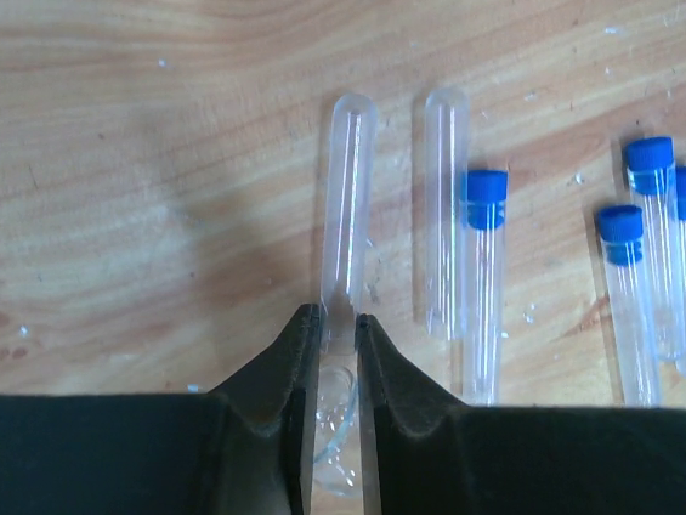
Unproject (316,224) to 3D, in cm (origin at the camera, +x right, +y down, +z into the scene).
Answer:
(-0.8, -1.0, 14.5)

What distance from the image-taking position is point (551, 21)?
14.3cm

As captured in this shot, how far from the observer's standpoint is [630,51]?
0.494ft

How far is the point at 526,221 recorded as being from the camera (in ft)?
0.520

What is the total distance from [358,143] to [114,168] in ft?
0.226

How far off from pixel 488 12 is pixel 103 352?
6.01 inches

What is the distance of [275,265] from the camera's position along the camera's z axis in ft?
0.477

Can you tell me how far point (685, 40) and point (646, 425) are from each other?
6.73 inches

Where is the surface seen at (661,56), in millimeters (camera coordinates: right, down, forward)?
(103, -65, 153)

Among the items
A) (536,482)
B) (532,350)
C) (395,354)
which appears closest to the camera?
(536,482)

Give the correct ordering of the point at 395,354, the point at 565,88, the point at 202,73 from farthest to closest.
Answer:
the point at 565,88 > the point at 202,73 > the point at 395,354

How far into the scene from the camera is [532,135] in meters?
0.151

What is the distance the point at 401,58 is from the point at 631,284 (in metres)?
0.118

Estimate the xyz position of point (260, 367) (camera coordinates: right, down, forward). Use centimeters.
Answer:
(-1.7, 2.2, 9.5)

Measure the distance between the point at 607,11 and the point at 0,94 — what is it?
174mm

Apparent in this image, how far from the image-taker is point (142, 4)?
12.1cm

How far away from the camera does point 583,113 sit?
153 mm

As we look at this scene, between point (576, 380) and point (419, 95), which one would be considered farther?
point (576, 380)

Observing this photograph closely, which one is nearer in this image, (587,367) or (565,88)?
(565,88)

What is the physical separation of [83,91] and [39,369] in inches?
3.22

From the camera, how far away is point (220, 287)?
14.4 centimetres

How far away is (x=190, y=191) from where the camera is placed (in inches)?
5.31

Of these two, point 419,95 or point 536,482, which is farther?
point 419,95
